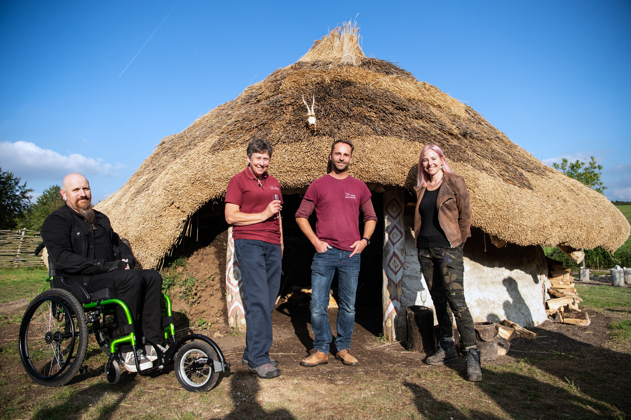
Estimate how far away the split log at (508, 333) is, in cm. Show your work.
Edges: (498, 333), (516, 333)
Physical size ~ 21.4 cm
Size in the image = 516 - 498 = 18 px
Focal length ~ 350 px
Distance = focal length * physical size / size in the image = 350 * 21.4 / 18 = 416.1 cm
